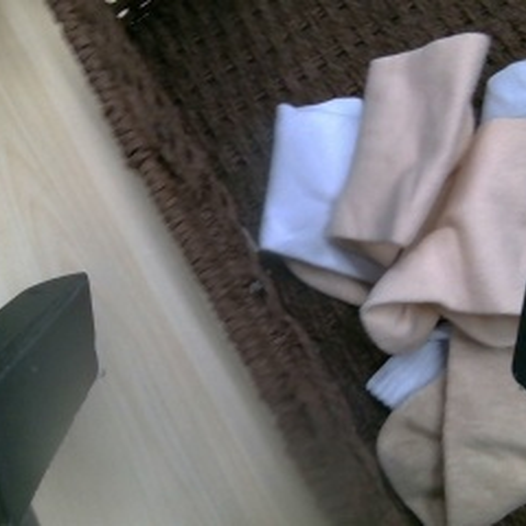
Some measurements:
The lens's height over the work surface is 24.3 cm.
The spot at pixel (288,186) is 2.7 cm above the work surface.
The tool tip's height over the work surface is 13.1 cm.
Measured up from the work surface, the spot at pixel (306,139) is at 2.4 cm.
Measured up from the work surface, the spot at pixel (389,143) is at 4.4 cm.
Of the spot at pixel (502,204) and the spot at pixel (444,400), the spot at pixel (502,204) is higher.
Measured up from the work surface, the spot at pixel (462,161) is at 4.6 cm.
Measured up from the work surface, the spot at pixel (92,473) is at 0.0 cm.
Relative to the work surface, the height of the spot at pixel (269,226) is 3.1 cm.
